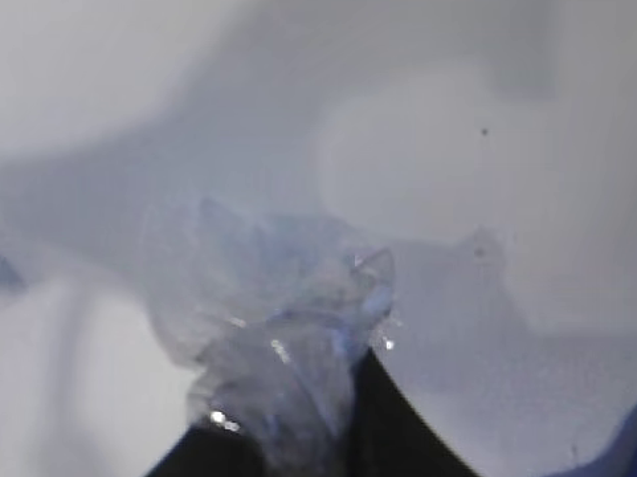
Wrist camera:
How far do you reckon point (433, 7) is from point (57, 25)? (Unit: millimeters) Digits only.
67
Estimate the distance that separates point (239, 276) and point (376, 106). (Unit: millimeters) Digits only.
41
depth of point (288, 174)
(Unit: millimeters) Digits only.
121
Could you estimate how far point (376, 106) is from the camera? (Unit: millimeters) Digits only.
118
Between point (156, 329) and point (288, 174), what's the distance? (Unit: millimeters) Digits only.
40
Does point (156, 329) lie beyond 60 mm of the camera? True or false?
True.
